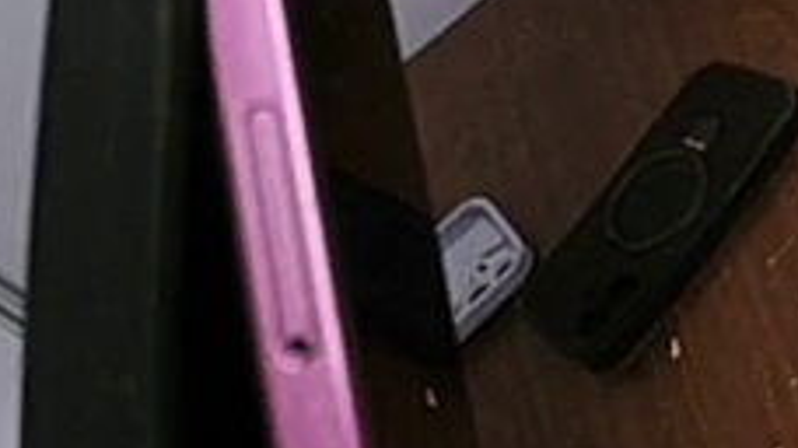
I want the one farther from the camera, the black phone case near (x=600, y=295) or the purple-edged phone. Answer in a sentence. Answer: The black phone case is further away.
What is the true length of the black phone case near (x=600, y=295), not its size in pixels? Tell me briefly. Answer: 15.0 cm.
